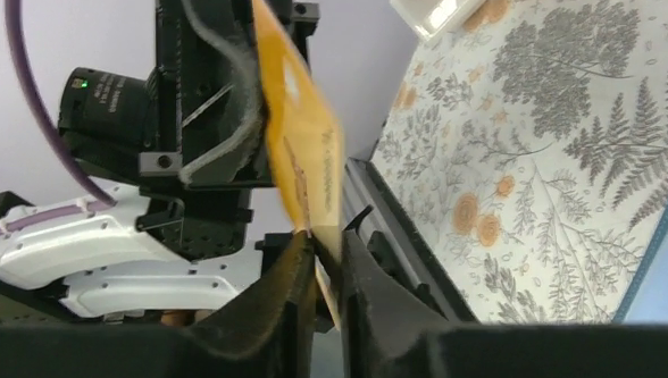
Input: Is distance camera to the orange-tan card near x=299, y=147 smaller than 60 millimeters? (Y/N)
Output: N.
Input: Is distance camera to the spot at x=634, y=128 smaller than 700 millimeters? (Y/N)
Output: Y.
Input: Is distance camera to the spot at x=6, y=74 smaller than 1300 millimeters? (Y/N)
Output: Y.
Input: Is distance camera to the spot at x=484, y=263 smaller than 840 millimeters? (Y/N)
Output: Y.
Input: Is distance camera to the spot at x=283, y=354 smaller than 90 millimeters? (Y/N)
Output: Y.
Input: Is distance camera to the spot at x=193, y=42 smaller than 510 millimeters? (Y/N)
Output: Y.
